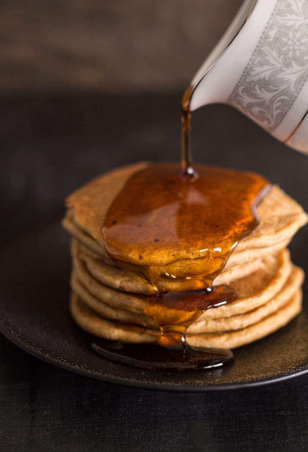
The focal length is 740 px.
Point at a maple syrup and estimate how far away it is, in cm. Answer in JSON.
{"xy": [180, 242], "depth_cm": 29.4}
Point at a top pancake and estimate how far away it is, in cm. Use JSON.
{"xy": [112, 184], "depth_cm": 35.1}
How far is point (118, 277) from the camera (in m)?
0.31
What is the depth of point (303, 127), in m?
0.30
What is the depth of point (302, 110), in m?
0.29
